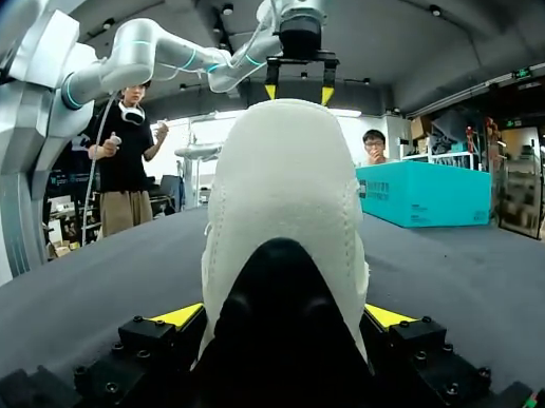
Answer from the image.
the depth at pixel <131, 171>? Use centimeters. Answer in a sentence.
Pixel <131, 171> lies at roughly 118.4 centimeters from the camera.
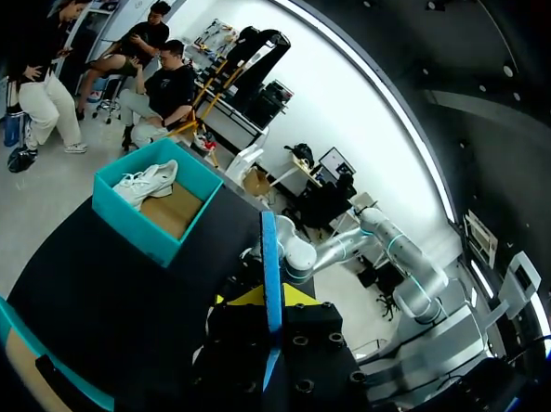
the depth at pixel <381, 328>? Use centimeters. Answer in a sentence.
Pixel <381, 328> lies at roughly 270.5 centimeters from the camera.
